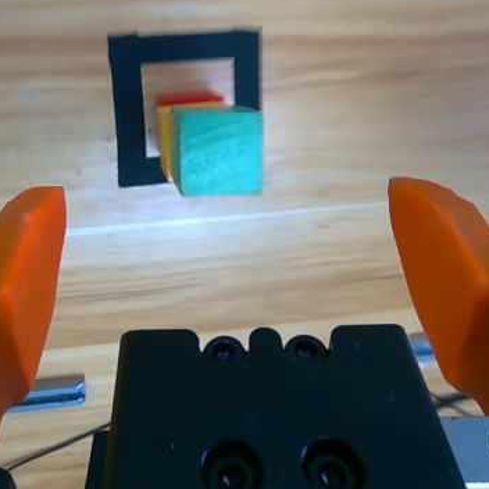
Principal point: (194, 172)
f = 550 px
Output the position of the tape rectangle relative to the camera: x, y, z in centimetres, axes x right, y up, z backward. (-4.2, 4.1, -37.1)
